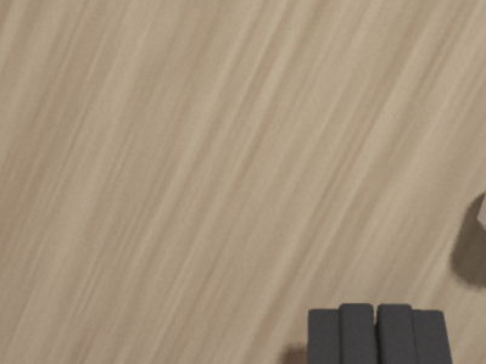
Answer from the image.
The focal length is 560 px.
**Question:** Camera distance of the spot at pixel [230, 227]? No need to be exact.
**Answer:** 14 centimetres

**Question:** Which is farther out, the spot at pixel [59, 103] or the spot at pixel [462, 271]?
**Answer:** The spot at pixel [59, 103]

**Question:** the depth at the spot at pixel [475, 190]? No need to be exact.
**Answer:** 12 centimetres

